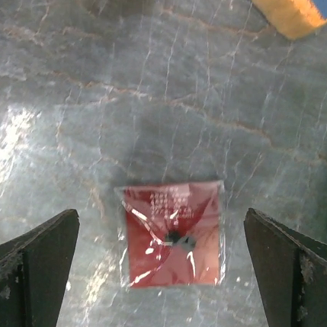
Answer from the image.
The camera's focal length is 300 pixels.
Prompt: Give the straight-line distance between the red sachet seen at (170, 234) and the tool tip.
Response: 1.9 in

